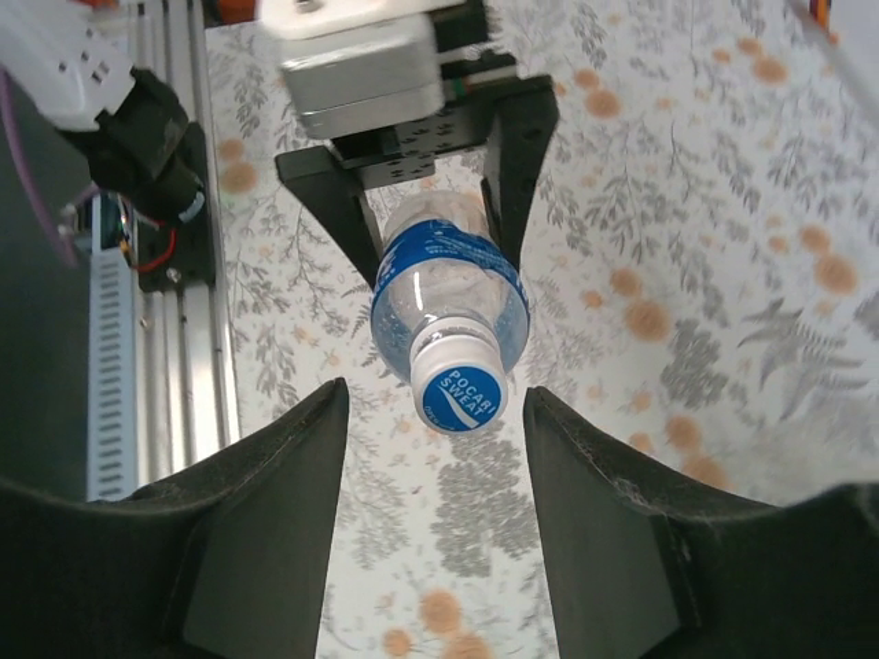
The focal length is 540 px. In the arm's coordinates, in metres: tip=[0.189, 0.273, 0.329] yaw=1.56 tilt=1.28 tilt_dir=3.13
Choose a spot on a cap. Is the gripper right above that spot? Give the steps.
Cap: pixel (460, 393)
Going straight down, the gripper lands at: (436, 411)
Error right in the image ≈ 0.007 m
Error up in the image ≈ 0.005 m
Image right, in the arm's axes = (cos(yaw), sin(yaw)) = (cos(1.56), sin(1.56)) = (0.011, 1.000)
Image up, in the arm's axes = (-sin(yaw), cos(yaw)) = (-1.000, 0.011)
Move = error right × image right + error up × image up = 0.007 × (0.011, 1.000) + 0.005 × (-1.000, 0.011) = (-0.005, 0.007) m
Target = tip + move = (0.189, 0.273) + (-0.005, 0.007) = (0.184, 0.280) m
Distance to move = √((-0.005)² + 0.007²) = 0.009 m
Lined up (within 0.02 m)? 0.009 < 0.02, so yes
